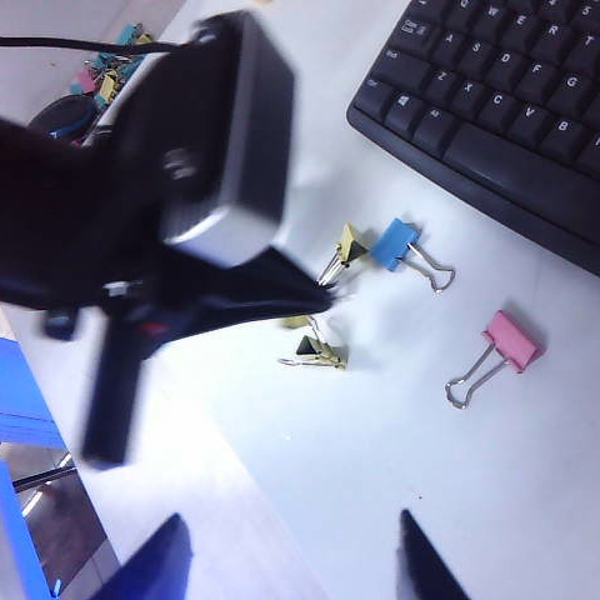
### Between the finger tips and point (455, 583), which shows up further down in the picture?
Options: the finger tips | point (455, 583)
point (455, 583)

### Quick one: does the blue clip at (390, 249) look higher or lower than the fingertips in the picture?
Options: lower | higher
higher

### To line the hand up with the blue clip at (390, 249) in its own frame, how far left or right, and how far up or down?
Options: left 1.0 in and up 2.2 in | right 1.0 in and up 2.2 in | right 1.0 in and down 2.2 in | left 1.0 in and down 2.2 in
right 1.0 in and down 2.2 in

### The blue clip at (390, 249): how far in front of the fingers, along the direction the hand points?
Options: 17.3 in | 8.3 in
8.3 in

